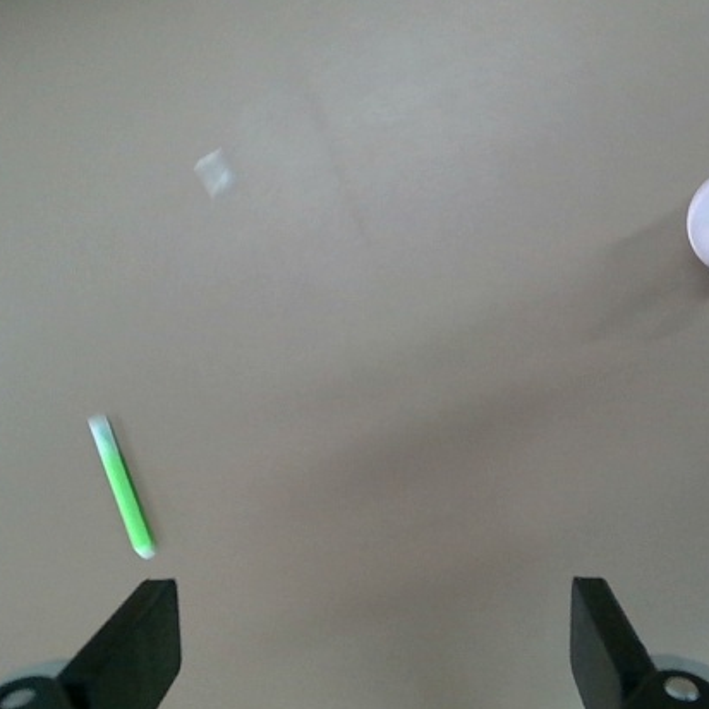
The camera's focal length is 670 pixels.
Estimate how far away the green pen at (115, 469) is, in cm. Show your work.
Real span ≈ 13.9 cm
Edge pixels: (96, 415), (148, 559)
Span in pixels = √((148 - 96)² + (559 - 415)²) = 153 px
Distance = focal length · real span / span in pixels = 670 · 13.9 / 153 = 60.9 cm
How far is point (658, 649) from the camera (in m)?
0.619
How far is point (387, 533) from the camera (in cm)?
59.8
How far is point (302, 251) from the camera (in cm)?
54.4
